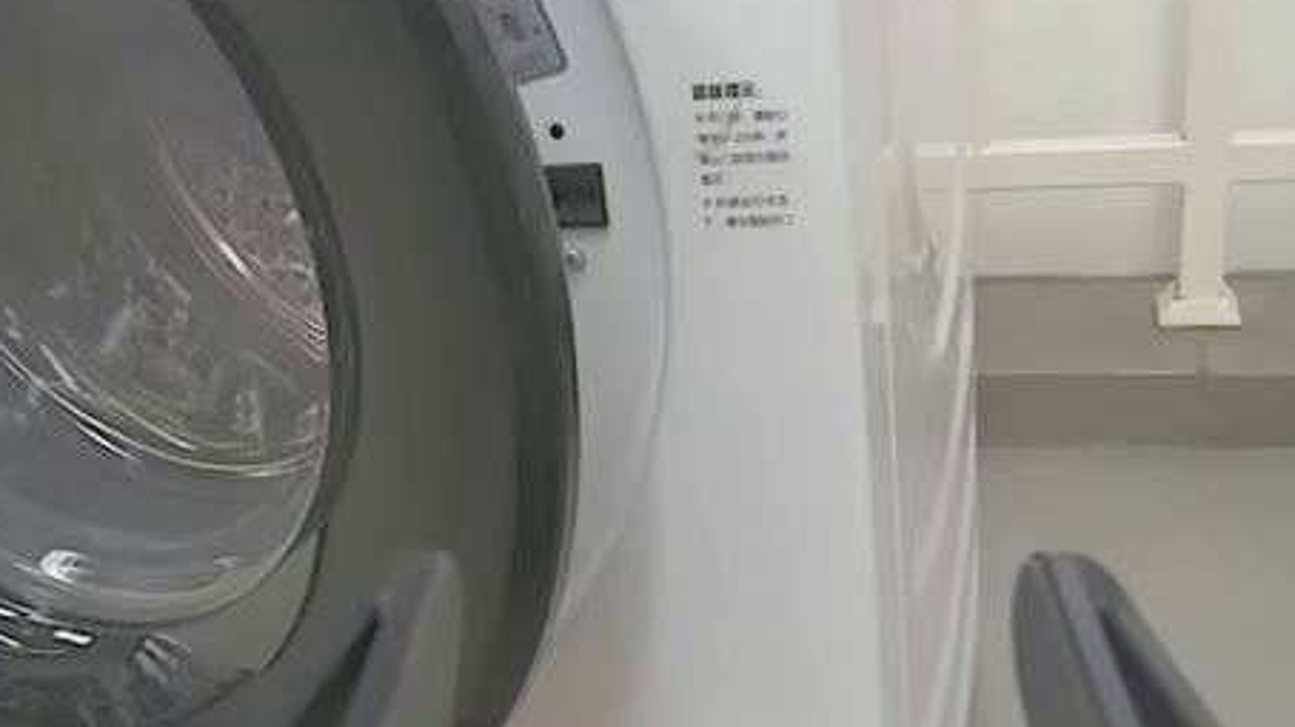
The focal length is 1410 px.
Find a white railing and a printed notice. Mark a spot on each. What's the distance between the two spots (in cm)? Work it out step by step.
White railing: at (1208, 158), depth ≈ 122.3 cm
Printed notice: at (737, 121), depth ≈ 42.7 cm
Offset in the image plane ≈ 45.5 cm
Depth offset = 122.3 - 42.7 = 79.6 cm
Distance = √(offset in the image plane² + depth offset²) = √(45.5² + 79.6²) = 91.7 cm
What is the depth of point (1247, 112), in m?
1.281
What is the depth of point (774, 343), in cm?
45.5
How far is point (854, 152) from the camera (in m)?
0.438
